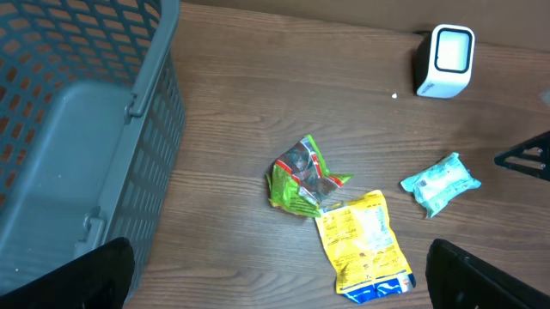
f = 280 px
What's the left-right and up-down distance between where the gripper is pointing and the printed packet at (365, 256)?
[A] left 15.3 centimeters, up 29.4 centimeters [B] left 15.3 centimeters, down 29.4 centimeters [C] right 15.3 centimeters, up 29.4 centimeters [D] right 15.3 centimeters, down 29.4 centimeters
D
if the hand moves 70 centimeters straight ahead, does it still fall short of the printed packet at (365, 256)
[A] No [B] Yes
A
